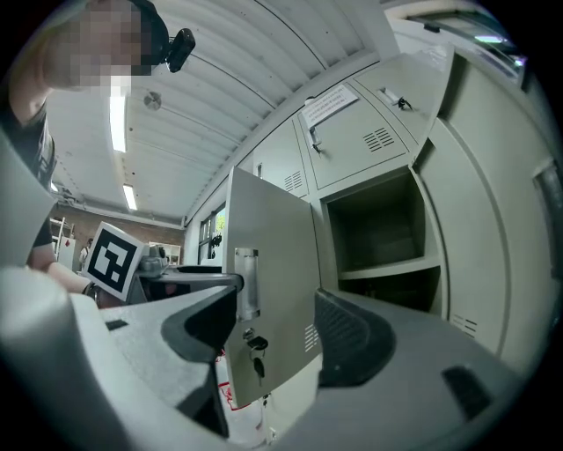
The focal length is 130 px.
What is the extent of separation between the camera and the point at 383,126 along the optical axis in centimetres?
24.9

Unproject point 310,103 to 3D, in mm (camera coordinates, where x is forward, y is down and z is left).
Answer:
(459, -543, -161)

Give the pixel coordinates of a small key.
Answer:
[256,348]

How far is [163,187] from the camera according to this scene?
240.6cm

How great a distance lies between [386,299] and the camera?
1.444ft

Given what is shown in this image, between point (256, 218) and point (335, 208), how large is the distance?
0.318 metres

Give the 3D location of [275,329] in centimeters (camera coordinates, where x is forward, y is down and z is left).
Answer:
(19.4, 18.0, -0.3)

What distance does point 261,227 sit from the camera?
0.235 m

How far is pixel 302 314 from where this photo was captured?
0.247 metres

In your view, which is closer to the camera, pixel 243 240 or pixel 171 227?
pixel 243 240

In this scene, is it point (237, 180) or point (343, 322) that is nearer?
point (343, 322)

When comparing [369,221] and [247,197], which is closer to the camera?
[247,197]

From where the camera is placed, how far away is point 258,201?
0.244 metres

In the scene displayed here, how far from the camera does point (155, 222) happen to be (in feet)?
11.140

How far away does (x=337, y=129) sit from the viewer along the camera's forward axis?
35.3 centimetres

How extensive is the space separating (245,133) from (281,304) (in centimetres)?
202.5

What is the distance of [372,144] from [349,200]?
17.2 centimetres

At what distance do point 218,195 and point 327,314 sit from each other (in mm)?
2763
